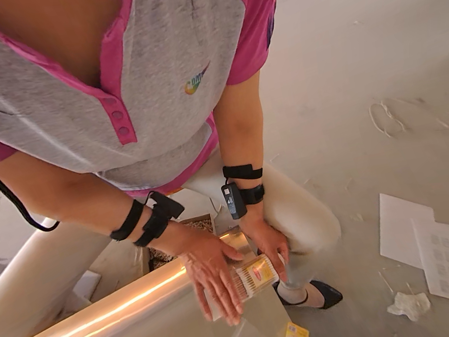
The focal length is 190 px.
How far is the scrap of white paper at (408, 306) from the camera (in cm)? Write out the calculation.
Edges: (387, 307), (430, 307)
Real size ≈ 16.0 cm
Size in the image = 430 − 387 = 43 px
Depth = focal length × real size ÷ size in the image = 190 × 16.0 ÷ 43 = 70.7 cm
